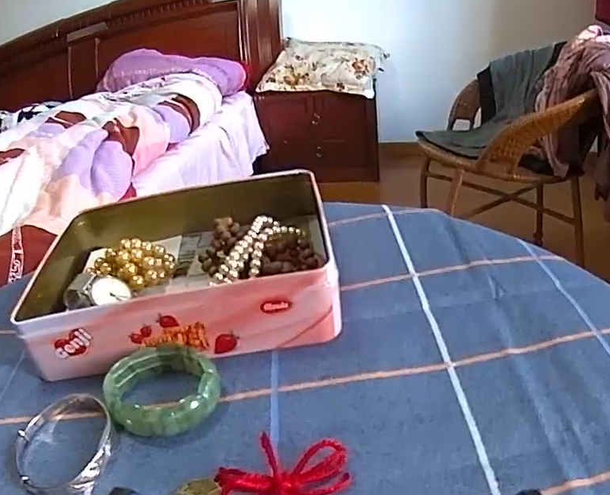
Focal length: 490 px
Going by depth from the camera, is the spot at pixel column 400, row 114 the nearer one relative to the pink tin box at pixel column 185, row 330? No.
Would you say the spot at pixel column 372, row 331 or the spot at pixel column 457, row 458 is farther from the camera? The spot at pixel column 372, row 331 sits farther back.
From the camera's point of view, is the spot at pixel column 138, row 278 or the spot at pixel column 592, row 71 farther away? The more distant is the spot at pixel column 592, row 71.
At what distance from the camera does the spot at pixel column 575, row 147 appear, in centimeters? The spot at pixel column 575, row 147 sits about 105.0 cm away.
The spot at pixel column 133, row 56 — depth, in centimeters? 212.1 cm.
